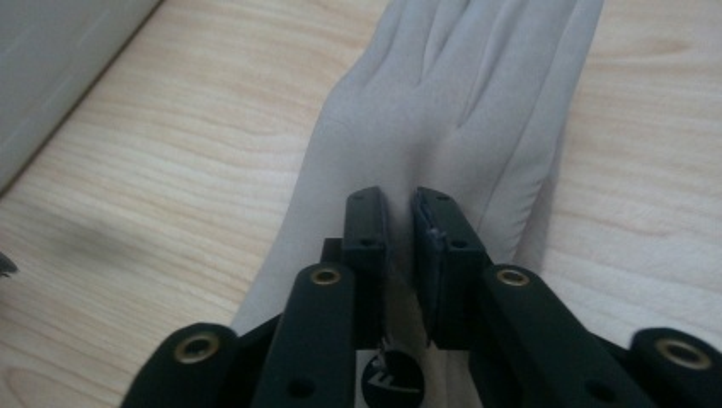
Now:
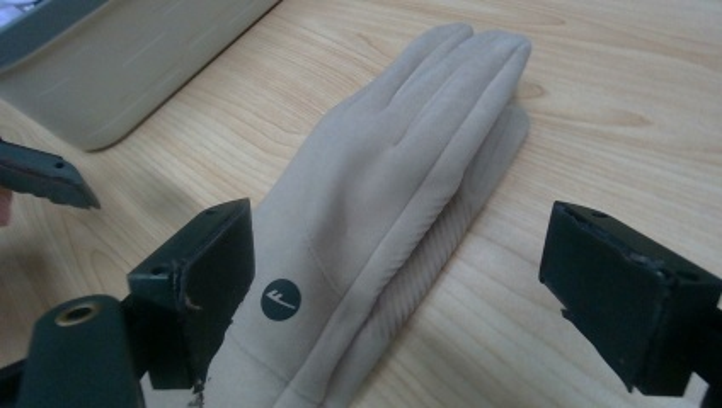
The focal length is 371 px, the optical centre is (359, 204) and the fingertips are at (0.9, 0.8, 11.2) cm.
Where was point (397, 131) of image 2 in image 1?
[458, 105]
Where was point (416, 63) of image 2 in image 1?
[432, 13]
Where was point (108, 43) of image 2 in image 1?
out of view
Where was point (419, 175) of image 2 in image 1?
[502, 160]
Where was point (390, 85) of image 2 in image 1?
[416, 44]
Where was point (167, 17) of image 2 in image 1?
[30, 0]
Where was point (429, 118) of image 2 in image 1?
[503, 80]
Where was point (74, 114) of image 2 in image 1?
out of view
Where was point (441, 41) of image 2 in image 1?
out of view
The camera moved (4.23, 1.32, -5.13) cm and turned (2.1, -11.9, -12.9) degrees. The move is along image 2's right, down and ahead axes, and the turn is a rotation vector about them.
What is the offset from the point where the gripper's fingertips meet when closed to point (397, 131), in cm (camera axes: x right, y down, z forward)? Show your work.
In image 1: (458, 105)
Lens distortion: small
Corrected for the turn = (458, 105) rotated by (-2.1, 11.9, 12.9) degrees = (565, 147)
Disparity in x = 565 - 397 = 168 px
Pixels from centre = 565 - 359 = 206 px
Depth = (focal length · move right - pixels from centre · move ahead) / disparity = (371 · 4.23 - 206 · (-5.13)) / 168 = (1569.33 - (-1056.78)) / 168 = 2626.11 / 168 = 15.6 cm
Right of the camera = (x - centre x) · depth / focal length = (397 - 359) · 15.6 / 371 = 1.6 cm
Down from the camera = (y - centre y) · depth / focal length = (131 - 204) · 15.6 / 371 = -3.1 cm
Offset = (right, down, depth) - fingertips = (1.6, -3.1, 15.6) - (0.9, 0.8, 11.2) = (0.7, -3.9, 4.4) cm
Between the fingers? no
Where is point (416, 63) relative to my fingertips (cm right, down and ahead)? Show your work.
In image 1: (432, 13)
Lens distortion: small
Corrected for the turn = (432, 13) rotated by (-2.1, 11.9, 12.9) degrees = (557, 47)
Disparity in x = 557 - 416 = 141 px
Pixels from centre = 557 - 359 = 198 px
Depth = (focal length · move right - pixels from centre · move ahead) / disparity = (371 · 4.23 - 198 · (-5.13)) / 141 = (1569.33 - (-1015.74)) / 141 = 2585.07 / 141 = 18.3 cm
Right of the camera = (x - centre x) · depth / focal length = (416 - 359) · 18.3 / 371 = 2.8 cm
Down from the camera = (y - centre y) · depth / focal length = (63 - 204) · 18.3 / 371 = -7.0 cm
Offset = (right, down, depth) - fingertips = (2.8, -7.0, 18.3) - (0.9, 0.8, 11.2) = (1.9, -7.8, 7.1) cm
Between the fingers? no
